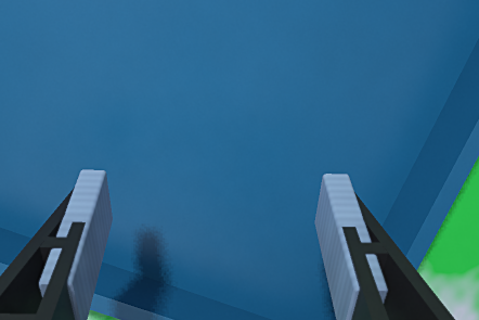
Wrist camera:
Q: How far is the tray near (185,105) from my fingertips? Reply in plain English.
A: The gap between the jaw tips and the tray near (185,105) is about 0.050 metres.
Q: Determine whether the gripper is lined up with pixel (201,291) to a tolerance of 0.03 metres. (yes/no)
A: No
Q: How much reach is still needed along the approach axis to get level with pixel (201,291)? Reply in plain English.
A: Ignoring sideways offset, pixel (201,291) is ahead of the fingertips along the gripper's pointing direction by 0.022 metres.
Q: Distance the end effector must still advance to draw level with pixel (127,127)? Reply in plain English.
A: The along-axis distance from the fingertips to pixel (127,127) works out to 0.044 metres.
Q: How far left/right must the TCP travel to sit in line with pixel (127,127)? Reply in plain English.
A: Laterally, pixel (127,127) lies away from the gripper tips by 0.033 metres left.
